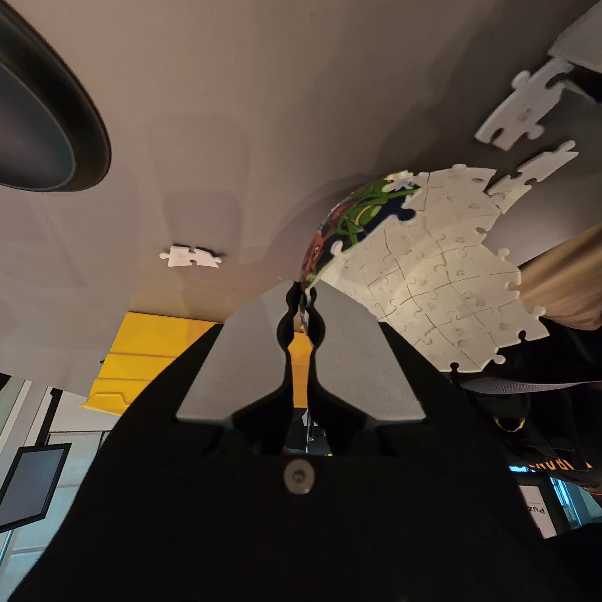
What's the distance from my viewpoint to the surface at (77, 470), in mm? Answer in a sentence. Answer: The z-distance from the camera to the surface at (77, 470) is 3697 mm.
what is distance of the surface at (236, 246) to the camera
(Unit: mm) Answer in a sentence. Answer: Along the camera's viewing axis, the surface at (236, 246) is 193 mm out.
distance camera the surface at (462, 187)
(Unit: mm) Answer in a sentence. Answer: Along the camera's viewing axis, the surface at (462, 187) is 130 mm out.
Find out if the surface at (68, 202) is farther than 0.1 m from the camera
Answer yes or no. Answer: Yes
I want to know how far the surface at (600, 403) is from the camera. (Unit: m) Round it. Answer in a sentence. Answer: The distance between the lens and the surface at (600, 403) is 1.04 m.
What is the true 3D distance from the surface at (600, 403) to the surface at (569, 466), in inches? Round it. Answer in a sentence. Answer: The surface at (569, 466) lies at a distance from the surface at (600, 403) of about 12 in.
